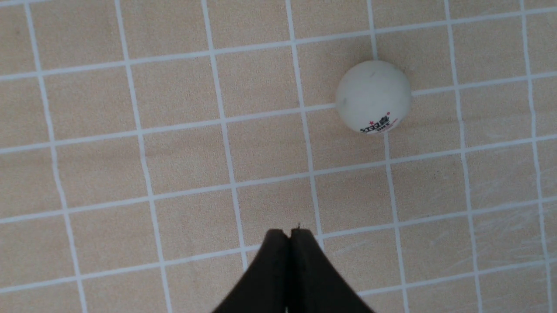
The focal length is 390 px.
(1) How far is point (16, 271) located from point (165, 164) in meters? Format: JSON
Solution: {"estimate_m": 0.10}
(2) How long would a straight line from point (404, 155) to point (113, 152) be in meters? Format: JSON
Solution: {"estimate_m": 0.17}
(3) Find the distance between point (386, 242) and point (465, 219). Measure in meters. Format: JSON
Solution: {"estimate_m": 0.05}
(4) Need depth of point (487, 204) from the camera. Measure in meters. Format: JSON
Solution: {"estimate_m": 0.25}
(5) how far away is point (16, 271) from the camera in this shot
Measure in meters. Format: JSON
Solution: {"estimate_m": 0.22}
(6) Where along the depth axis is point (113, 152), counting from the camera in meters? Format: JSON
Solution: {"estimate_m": 0.22}
